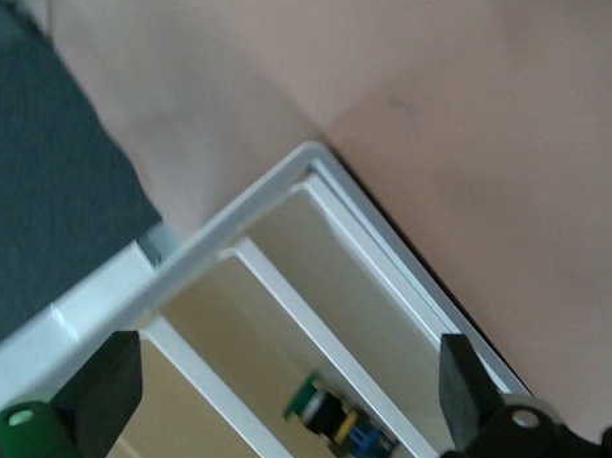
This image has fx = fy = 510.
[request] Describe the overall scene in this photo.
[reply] A white container with raised dividers sits at an angle on a plain beige or pinkish surface, with a small multicoloured object inside one of its compartments. Dark gripper fingers show at the lower left and lower right, and a dark grey-green area fills the upper left.
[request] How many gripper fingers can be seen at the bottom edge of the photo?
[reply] Two gripper fingers can be seen.
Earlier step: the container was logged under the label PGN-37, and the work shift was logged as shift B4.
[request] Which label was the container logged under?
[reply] The container was logged under the label PGN-37.
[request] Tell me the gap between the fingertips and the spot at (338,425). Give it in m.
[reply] 0.220 metres
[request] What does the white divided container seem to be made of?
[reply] Plastic, by the look of it
